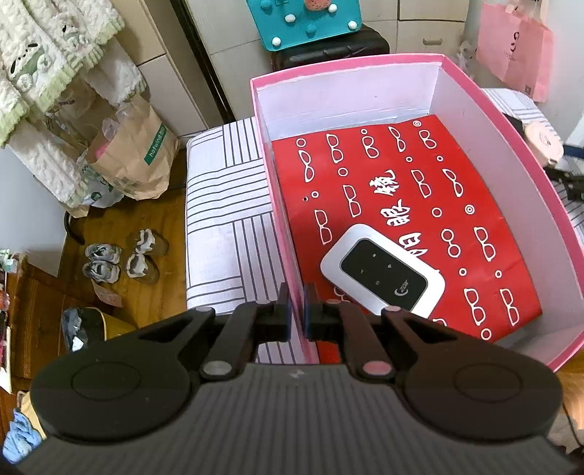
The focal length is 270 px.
Do you see a white pocket router anywhere?
yes
Locate the red printed sheet and estimate the distance from the camera (cm).
(402,190), 25.5 centimeters
